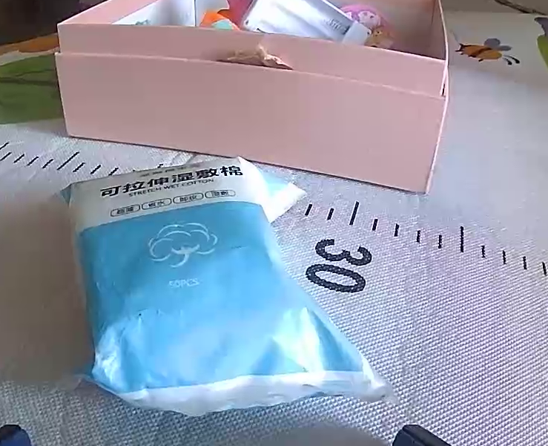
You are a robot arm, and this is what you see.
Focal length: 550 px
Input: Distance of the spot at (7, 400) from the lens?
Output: The range from the camera to the spot at (7, 400) is 153 mm.
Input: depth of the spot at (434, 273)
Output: The camera's distance to the spot at (434, 273) comes out to 219 mm.
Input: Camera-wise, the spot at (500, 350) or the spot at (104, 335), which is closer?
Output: Comparing how far the spot at (500, 350) and the spot at (104, 335) are from the camera, the nearer is the spot at (104, 335).
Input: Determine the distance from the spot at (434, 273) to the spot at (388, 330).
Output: The straight-line distance between the spot at (434, 273) and the spot at (388, 330) is 42 mm.
